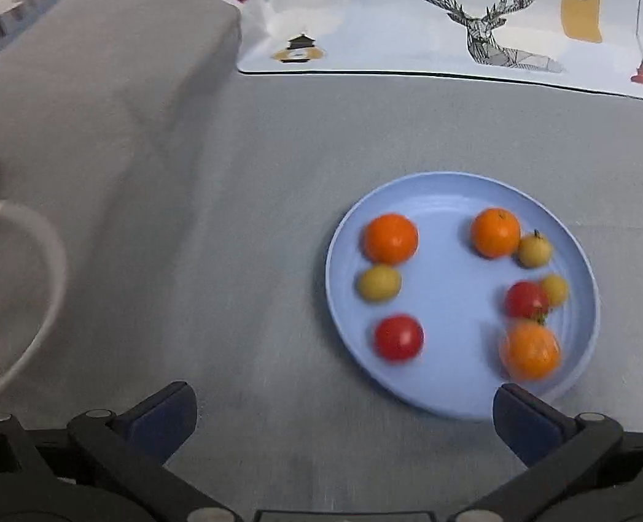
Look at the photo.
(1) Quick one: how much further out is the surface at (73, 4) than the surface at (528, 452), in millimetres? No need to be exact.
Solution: 180 mm
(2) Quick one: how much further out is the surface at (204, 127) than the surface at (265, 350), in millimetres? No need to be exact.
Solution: 80 mm
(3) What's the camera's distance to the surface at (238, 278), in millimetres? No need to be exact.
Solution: 332 mm
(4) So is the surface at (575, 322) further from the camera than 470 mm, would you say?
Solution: no
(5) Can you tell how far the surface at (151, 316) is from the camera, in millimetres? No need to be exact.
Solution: 292 mm
